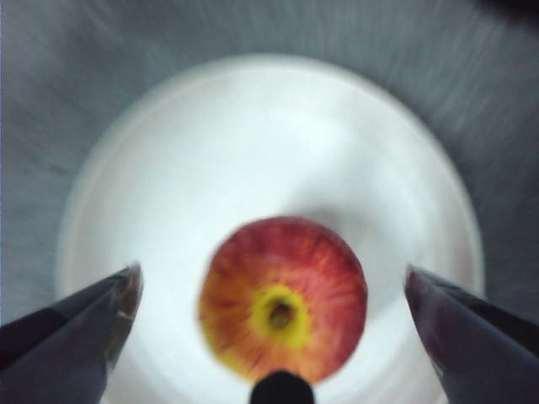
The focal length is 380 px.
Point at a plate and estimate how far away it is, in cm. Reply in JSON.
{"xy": [244, 139], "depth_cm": 20.2}
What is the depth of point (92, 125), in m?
0.229
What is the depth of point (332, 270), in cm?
12.9
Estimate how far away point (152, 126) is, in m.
0.200
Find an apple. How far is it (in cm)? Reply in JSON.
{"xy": [283, 299], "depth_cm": 13.4}
